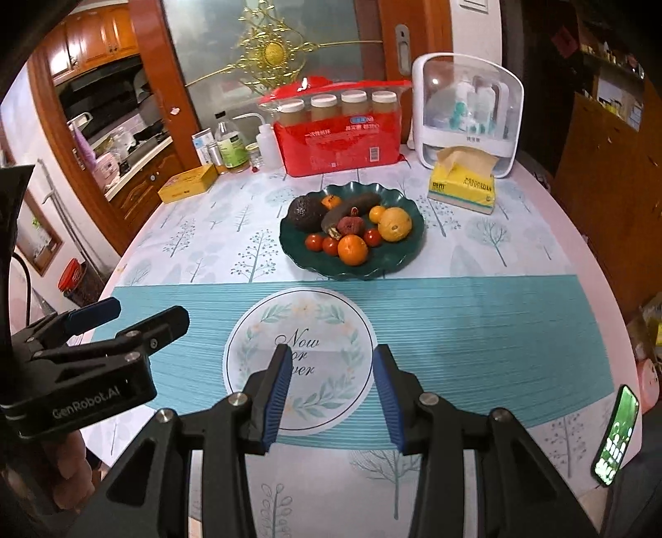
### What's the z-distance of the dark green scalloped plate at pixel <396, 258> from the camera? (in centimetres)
34.8 cm

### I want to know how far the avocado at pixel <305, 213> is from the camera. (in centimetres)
39.6 cm

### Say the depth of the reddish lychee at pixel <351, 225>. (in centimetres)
36.3 cm

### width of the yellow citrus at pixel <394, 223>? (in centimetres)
5.4 cm

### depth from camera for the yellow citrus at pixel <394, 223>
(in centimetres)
36.0 cm

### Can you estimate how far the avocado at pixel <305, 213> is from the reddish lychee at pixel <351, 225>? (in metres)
0.084 m

